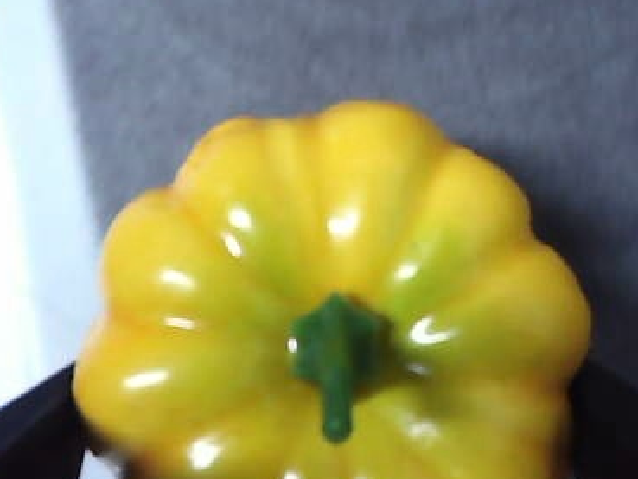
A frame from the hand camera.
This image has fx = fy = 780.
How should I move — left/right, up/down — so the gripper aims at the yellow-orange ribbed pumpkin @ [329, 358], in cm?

0.0 cm to the left and 1.7 cm up

